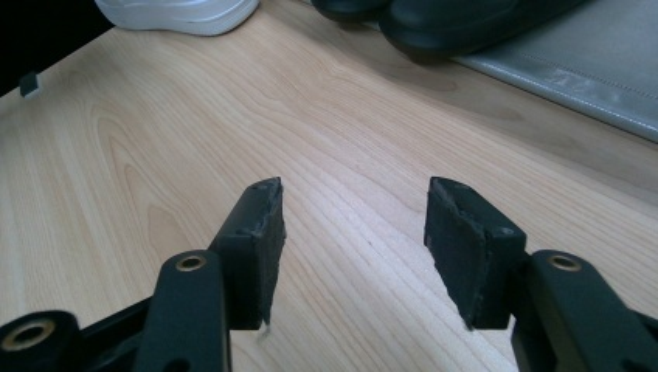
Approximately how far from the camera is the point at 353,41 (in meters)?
0.301

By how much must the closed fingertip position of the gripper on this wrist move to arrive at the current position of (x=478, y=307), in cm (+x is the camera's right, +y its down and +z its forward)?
(2.6, 2.0, -3.5)

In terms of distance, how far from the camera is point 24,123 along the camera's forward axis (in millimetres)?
362

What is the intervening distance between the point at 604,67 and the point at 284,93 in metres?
0.226

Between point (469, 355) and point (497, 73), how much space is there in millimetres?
184

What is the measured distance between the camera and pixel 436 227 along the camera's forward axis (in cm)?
9.8

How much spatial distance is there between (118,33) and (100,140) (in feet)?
0.639

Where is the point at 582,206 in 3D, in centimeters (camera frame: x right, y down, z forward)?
(13.5, 1.1, 17.7)

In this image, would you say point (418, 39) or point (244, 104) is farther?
point (244, 104)

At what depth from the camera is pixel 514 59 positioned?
9.31 inches

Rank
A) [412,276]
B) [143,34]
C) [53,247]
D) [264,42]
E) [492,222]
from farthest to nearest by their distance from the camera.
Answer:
[143,34] → [264,42] → [53,247] → [412,276] → [492,222]

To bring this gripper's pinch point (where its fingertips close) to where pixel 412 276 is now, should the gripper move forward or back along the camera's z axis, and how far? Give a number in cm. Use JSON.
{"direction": "forward", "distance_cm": 6.7}

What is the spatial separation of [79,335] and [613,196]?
0.751ft

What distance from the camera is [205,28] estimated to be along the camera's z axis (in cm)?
35.7

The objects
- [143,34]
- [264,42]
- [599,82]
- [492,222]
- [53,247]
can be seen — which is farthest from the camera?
[143,34]

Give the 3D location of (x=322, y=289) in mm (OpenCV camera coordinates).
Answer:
(-3, 57, 188)

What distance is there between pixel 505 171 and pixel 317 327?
0.141 m

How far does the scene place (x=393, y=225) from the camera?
0.649ft

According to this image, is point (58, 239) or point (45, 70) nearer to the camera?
point (58, 239)

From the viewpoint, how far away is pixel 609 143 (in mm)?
193

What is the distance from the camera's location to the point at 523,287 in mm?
71

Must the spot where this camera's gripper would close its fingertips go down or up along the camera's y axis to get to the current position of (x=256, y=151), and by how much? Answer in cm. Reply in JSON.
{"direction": "up", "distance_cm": 3.5}

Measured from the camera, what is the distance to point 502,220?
0.255 feet

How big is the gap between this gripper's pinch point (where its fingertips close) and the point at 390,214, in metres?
0.095

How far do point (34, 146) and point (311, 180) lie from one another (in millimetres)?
302

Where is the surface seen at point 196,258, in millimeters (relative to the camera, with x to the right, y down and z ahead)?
(-28, 15, 71)

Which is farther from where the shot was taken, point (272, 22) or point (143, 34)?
point (143, 34)
